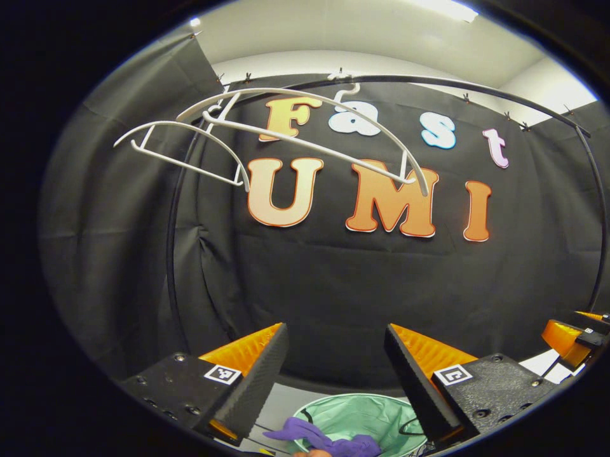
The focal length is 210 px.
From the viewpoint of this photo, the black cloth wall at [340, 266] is 72.1 centimeters away.
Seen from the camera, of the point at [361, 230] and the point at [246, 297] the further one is the point at [246, 297].
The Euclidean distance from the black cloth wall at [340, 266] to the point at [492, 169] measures 80.4 centimeters.
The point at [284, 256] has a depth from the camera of 76.5 centimeters.
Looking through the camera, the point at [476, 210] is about 57.0 centimeters away.
